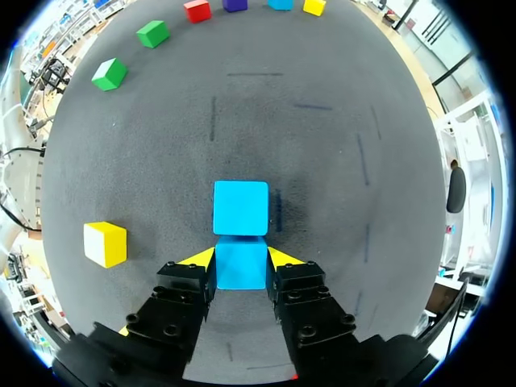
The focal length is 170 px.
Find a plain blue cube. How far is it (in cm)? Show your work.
Location: (240, 201)
Edges: (214, 208), (268, 208)
Apparent size = 268 − 214 = 54 px
Physical size ≈ 2.9 cm
Distance from the camera = focal length × physical size / apparent size = 170 × 2.9 / 54 = 9.1 cm
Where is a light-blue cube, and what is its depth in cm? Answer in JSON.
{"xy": [240, 255], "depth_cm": 8.9}
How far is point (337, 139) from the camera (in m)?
0.125
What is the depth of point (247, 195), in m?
0.091
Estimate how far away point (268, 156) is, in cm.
12.4
